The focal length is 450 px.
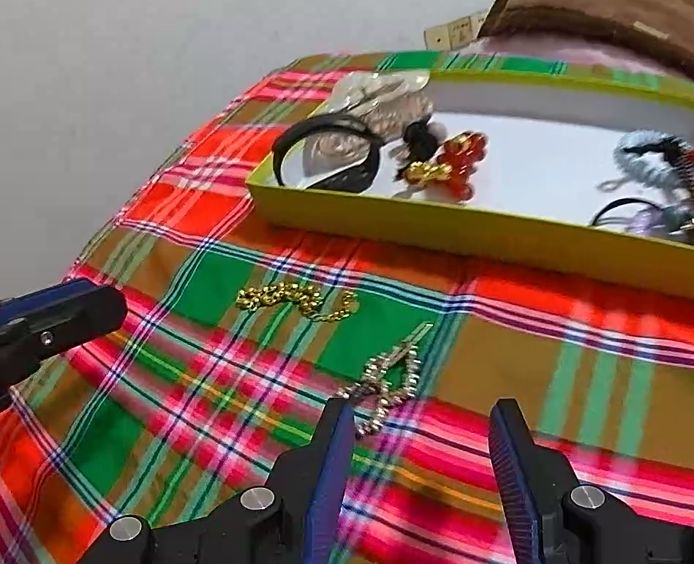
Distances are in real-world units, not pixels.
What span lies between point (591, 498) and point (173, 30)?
971 mm

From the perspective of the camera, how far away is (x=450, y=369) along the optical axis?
17.5 centimetres

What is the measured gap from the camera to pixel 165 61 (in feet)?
2.585

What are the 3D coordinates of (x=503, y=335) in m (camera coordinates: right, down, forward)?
(0.064, 0.022, 0.177)

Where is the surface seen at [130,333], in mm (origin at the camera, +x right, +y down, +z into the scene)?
(-132, 29, 249)

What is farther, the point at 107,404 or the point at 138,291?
the point at 138,291

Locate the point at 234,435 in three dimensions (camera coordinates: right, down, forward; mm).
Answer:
(-51, 66, 184)

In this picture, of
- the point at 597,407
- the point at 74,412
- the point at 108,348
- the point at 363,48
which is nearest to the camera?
the point at 597,407

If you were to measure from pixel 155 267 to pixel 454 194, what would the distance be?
0.195 m

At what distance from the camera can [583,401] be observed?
148 mm

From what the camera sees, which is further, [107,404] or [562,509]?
[107,404]

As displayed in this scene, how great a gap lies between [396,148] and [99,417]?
248 mm

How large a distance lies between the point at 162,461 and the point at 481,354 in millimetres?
151

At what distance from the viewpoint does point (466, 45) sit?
3.804 ft

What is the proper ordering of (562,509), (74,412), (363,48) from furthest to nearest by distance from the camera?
(363,48), (74,412), (562,509)

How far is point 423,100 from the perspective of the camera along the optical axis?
0.309 m

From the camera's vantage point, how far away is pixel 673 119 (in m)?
0.222

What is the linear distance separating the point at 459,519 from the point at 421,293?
103 millimetres

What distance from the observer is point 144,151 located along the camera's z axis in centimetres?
86.2

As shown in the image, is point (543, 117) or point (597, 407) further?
point (543, 117)

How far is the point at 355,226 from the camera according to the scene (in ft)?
0.769

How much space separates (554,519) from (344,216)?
186 millimetres

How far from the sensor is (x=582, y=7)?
0.386 metres
